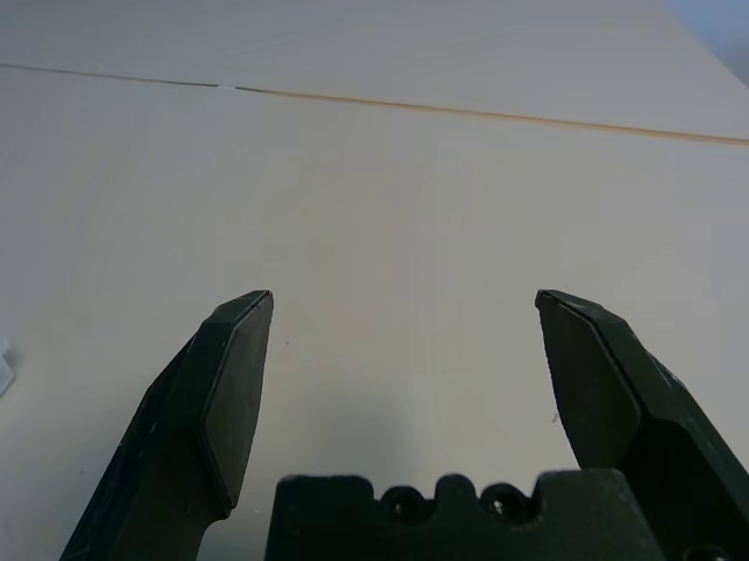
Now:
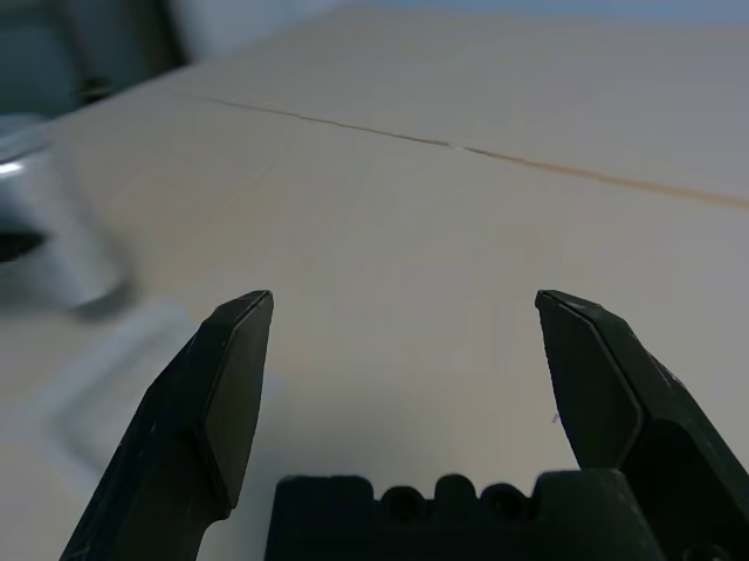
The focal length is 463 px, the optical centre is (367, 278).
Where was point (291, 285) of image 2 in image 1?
[51, 244]
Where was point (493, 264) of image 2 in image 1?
[286, 193]
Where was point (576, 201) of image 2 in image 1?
[361, 130]
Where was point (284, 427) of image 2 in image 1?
[51, 394]
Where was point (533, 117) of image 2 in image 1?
[315, 62]
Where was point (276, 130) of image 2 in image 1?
[19, 85]
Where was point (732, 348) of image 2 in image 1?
[499, 231]
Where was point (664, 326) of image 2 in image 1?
[446, 223]
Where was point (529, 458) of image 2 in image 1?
[336, 358]
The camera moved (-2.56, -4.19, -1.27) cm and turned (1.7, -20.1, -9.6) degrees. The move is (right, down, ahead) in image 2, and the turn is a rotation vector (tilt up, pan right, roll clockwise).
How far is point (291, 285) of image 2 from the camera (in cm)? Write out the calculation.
In image 1: (51, 244)
Lens distortion: small
With the camera's turn undone = (51, 244) rotated by (-1.7, 20.1, 9.6) degrees = (257, 230)
Shift in y = 230 - 285 = -55 px
Pixels from centre = 230 - 278 = -48 px
Depth = (focal length * move down - pixels from centre * move ahead) / shift = (463 * (-4.19) - (-48) * (-1.27)) / (-55) = (-1939.97 - 60.96) / (-55) = -2000.93 / (-55) = 36.4 cm
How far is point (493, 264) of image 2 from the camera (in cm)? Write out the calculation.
In image 1: (286, 193)
Lens distortion: small
With the camera's turn undone = (286, 193) rotated by (-1.7, 20.1, 9.6) degrees = (464, 208)
Shift in y = 208 - 264 = -56 px
Pixels from centre = 208 - 278 = -70 px
Depth = (focal length * move down - pixels from centre * move ahead) / shift = (463 * (-4.19) - (-70) * (-1.27)) / (-56) = (-1939.97 - 88.9) / (-56) = -2028.87 / (-56) = 36.2 cm
